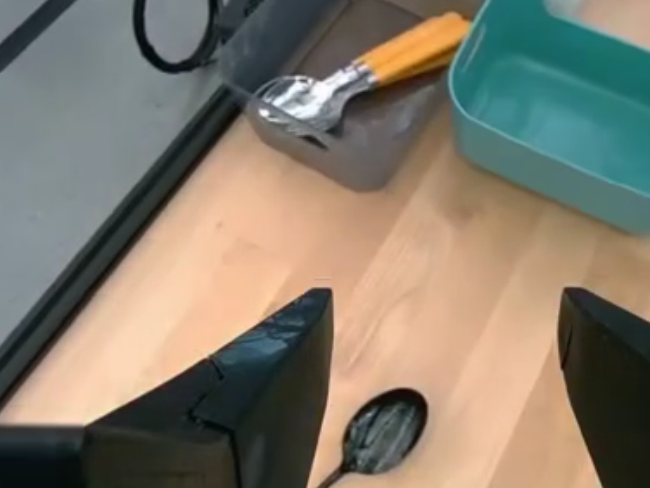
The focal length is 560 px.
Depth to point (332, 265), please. 41.6 centimetres
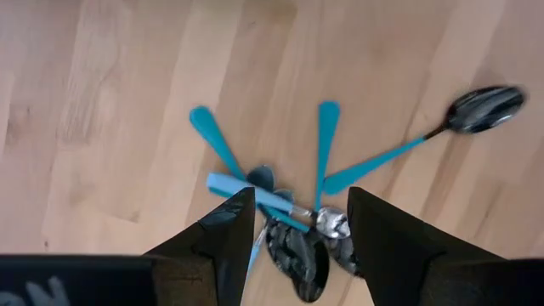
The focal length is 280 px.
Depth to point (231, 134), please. 27.2 centimetres
